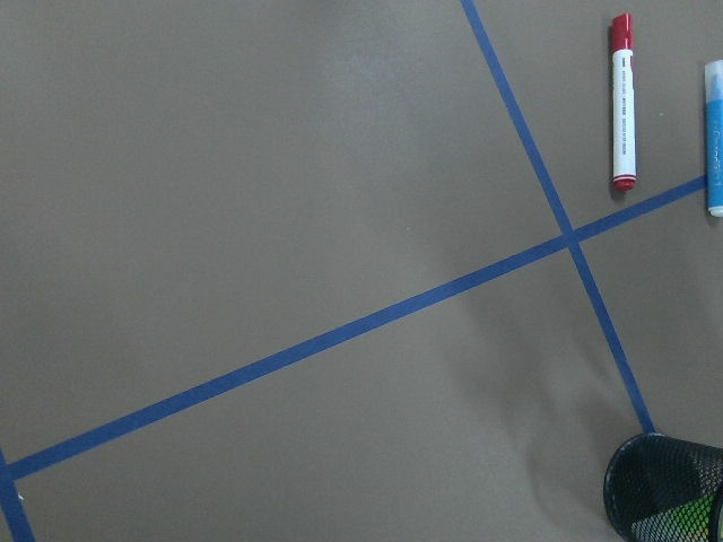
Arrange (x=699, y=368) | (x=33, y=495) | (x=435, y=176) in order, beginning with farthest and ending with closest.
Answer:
1. (x=699, y=368)
2. (x=435, y=176)
3. (x=33, y=495)

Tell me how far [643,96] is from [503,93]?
0.417 ft

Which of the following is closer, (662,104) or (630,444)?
(630,444)

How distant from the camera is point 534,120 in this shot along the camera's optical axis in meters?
0.402

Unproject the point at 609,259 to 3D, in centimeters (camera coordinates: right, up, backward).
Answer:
(19.0, 1.1, -40.2)

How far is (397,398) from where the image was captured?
0.351 m

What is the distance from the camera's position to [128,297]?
0.321 meters

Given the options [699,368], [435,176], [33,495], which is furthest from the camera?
[699,368]

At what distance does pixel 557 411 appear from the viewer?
37.6cm

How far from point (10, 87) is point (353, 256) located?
0.237 meters

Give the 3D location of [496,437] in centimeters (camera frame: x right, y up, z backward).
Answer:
(9.3, -11.4, -36.3)

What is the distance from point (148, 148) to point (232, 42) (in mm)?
94

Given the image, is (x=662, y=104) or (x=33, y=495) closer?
(x=33, y=495)

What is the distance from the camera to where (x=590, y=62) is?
1.383 ft

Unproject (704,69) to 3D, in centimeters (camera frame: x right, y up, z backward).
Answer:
(29.4, 17.5, -44.7)

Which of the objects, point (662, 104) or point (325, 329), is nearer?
point (325, 329)

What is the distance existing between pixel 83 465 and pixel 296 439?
4.89 inches

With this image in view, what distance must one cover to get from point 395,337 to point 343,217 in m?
0.089

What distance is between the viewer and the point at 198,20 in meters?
0.353

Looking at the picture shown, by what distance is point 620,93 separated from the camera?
1.346ft

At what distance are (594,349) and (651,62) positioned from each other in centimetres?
24.7

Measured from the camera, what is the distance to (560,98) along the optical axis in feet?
1.347

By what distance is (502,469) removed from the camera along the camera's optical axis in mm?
361
